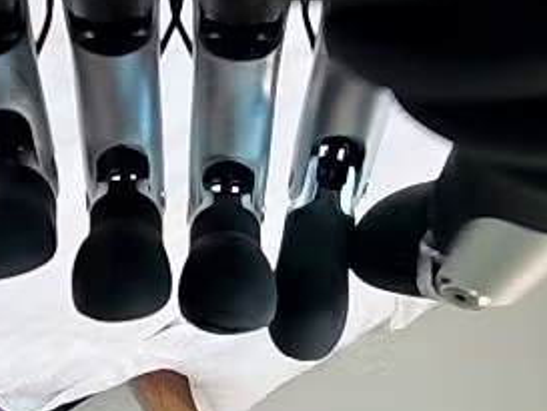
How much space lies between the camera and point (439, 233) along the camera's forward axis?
106mm

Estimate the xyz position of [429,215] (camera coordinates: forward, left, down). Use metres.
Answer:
(0.111, -0.026, 0.002)

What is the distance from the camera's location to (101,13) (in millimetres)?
119

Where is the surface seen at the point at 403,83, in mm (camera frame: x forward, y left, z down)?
(70, -13, -12)

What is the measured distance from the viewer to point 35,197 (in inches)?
4.64

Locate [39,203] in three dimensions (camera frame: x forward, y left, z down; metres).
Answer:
(0.118, 0.045, 0.000)

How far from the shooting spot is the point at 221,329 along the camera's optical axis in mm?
116

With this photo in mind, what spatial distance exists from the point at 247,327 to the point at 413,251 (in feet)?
0.110

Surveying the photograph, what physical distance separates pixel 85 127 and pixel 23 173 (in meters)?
0.021

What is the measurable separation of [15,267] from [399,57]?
8.1cm

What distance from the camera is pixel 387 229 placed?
0.408ft

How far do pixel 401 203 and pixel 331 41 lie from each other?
0.058 metres

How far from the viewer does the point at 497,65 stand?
64mm

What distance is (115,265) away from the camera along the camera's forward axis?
117 mm

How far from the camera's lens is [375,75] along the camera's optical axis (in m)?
0.071

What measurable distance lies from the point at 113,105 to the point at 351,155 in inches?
2.00

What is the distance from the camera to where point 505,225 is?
0.092 metres
